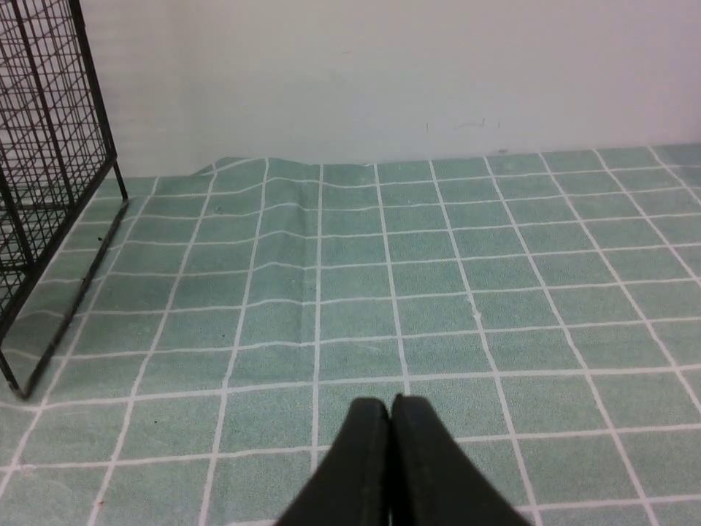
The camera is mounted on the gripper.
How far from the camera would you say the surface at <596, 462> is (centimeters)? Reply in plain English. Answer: The depth is 10.3 cm.
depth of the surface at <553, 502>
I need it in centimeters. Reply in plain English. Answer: Somewhere near 28.6 cm.
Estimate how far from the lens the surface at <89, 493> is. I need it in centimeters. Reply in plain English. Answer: I'd estimate 29.7 cm.
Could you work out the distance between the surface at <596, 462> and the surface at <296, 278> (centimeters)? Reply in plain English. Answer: ~34.6 cm
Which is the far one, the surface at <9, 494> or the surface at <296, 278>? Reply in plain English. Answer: The farther one is the surface at <296, 278>.
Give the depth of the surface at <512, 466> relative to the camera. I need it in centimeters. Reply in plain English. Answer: Somewhere near 30.2 cm.
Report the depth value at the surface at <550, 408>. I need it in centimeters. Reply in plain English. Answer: Roughly 33.2 cm from the viewpoint.
